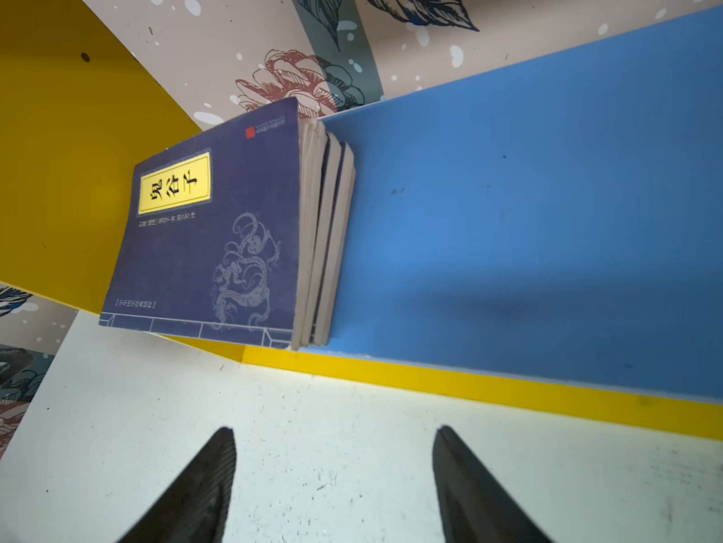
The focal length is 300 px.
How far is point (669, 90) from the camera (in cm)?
16.0
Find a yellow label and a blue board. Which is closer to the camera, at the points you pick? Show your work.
Yellow label: pixel (177, 185), depth ≈ 22.8 cm
Blue board: pixel (557, 245), depth ≈ 15.4 cm
Compare the depths: 15.4 < 22.8
Closer to the camera: blue board
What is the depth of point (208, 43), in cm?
49.8
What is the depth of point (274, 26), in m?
0.453
